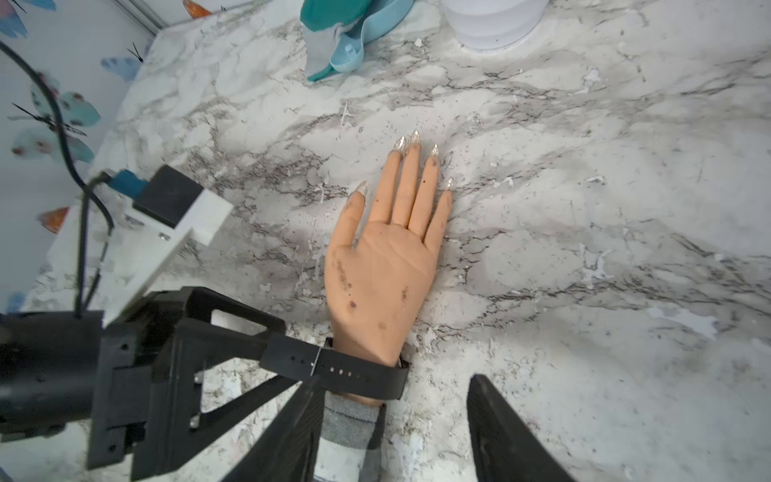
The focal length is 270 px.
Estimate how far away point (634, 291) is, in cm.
18.2
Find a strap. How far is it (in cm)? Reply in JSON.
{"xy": [301, 360], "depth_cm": 16.3}
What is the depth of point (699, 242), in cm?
17.8
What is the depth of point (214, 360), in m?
0.149
